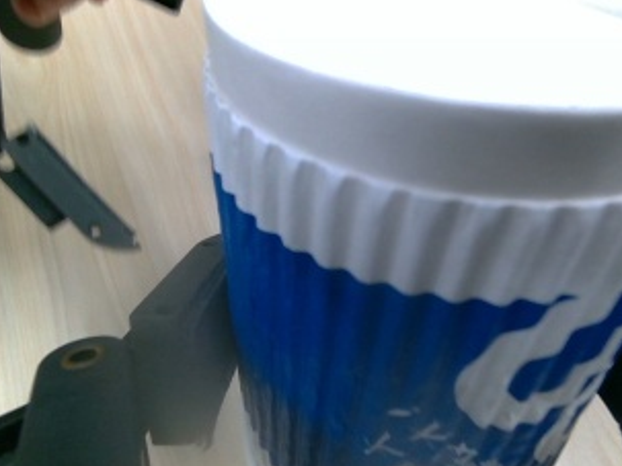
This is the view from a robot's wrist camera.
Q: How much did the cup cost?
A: Can't tell from the photo.
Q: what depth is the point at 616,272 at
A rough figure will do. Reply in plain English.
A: Maybe 45 mm.
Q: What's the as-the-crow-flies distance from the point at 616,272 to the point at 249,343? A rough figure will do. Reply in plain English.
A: They're about 48 mm apart.
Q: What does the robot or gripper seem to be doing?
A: Grasping or reaching for a cup.
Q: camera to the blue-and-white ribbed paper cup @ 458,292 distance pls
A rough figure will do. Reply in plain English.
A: Depth: 45 mm.
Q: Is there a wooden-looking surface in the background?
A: Yes, there is a light surface with a wood grain.
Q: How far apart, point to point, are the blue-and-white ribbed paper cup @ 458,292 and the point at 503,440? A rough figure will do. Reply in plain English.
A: Estimated: 28 mm.
